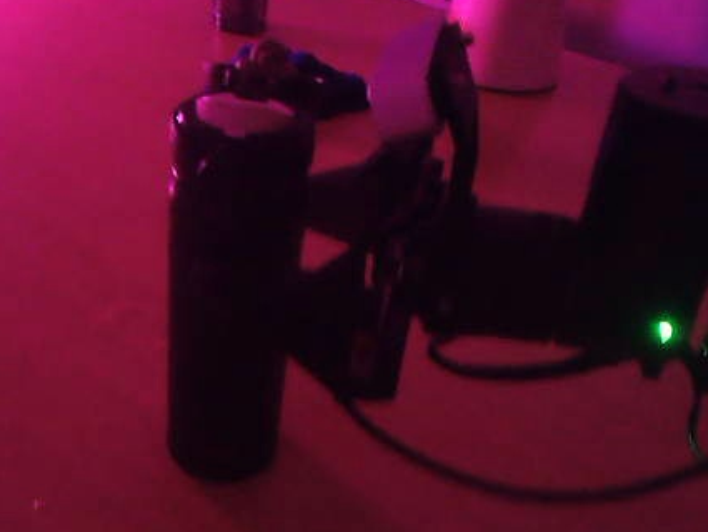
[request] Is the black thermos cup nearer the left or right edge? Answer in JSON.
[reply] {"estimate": "left"}
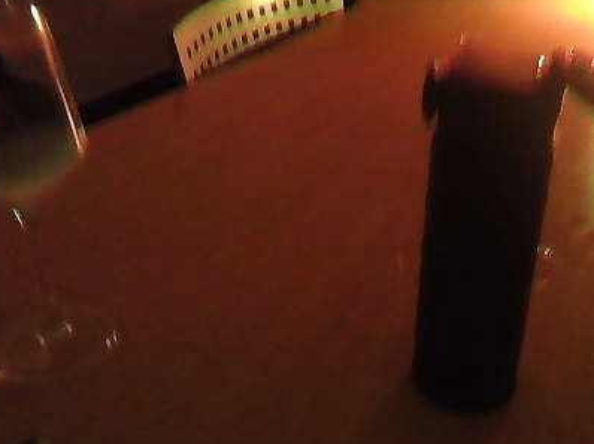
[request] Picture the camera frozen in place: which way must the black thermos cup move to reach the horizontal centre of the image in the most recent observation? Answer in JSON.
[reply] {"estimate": "left"}
